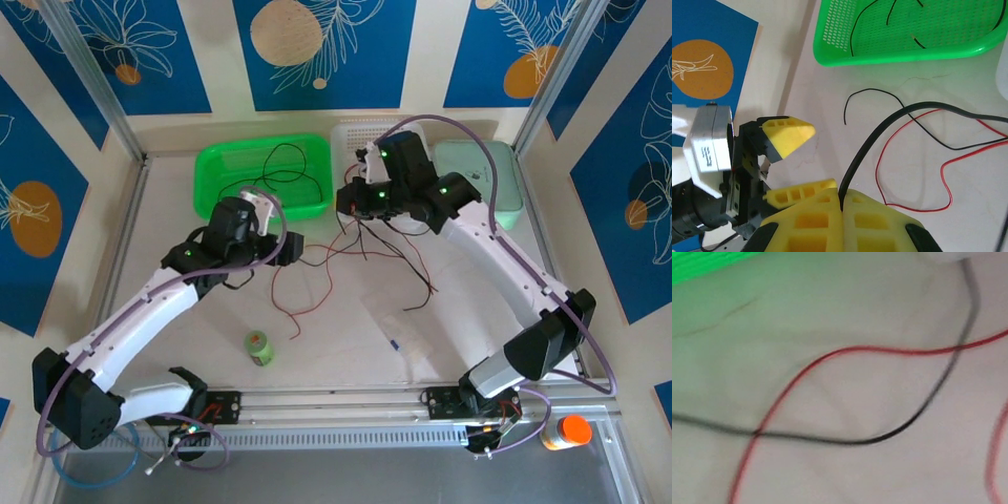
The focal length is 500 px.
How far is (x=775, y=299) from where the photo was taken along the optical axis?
13.40 inches

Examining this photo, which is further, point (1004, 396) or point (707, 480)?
point (1004, 396)

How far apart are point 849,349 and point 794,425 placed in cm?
6.2

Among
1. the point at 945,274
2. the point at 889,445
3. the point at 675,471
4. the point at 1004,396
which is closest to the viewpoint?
the point at 675,471

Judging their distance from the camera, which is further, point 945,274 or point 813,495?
point 945,274

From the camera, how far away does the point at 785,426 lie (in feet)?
1.030

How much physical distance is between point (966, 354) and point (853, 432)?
0.099 meters

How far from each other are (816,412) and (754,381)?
0.044 metres

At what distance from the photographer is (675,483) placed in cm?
29.6

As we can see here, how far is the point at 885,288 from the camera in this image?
0.354 meters

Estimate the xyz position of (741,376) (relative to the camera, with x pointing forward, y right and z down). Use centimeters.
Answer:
(32.1, -6.1, -0.2)

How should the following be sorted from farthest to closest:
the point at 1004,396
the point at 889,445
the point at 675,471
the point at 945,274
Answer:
the point at 945,274 > the point at 1004,396 > the point at 889,445 > the point at 675,471

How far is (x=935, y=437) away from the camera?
324mm

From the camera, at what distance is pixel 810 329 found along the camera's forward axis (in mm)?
337

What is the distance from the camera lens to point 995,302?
1.192ft

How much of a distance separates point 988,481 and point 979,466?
0.011 m

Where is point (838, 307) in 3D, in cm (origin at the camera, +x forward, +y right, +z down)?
(34.4, -0.1, -4.9)

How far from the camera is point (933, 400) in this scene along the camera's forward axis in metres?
0.332

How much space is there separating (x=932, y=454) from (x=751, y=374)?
0.410 feet

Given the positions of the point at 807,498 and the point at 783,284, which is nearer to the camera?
the point at 807,498

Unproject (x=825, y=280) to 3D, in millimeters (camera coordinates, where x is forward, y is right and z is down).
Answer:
(350, -10, -68)

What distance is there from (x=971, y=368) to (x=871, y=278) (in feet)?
0.315

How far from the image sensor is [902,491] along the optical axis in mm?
310
